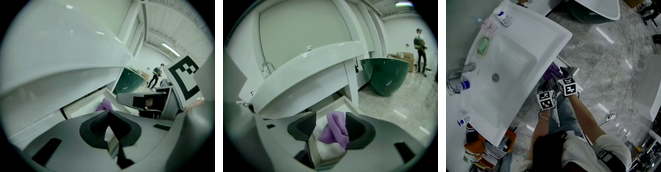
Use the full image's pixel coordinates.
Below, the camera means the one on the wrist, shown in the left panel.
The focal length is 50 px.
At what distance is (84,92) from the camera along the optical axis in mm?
124

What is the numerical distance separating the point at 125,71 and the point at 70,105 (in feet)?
2.29

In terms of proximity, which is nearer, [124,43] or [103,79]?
[103,79]

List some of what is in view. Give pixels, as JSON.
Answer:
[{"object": "cloth", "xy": [104, 104]}]

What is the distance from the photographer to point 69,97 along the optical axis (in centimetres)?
8.9

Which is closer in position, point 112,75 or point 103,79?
point 103,79

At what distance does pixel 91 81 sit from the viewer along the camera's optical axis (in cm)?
12.2

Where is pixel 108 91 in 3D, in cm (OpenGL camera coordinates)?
(0.3, -3.8, -31.3)

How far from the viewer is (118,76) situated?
282mm

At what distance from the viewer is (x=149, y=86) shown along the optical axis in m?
2.60

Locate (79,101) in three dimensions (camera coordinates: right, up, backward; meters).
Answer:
(-0.118, -0.070, -0.190)

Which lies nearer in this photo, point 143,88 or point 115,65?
point 115,65

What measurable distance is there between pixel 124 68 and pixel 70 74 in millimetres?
677

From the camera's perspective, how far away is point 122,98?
0.12m

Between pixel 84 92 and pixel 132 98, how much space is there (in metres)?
0.12

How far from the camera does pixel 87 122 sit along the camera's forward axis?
0.05 meters

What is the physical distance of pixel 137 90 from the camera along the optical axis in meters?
1.75

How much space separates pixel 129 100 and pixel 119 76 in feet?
0.65
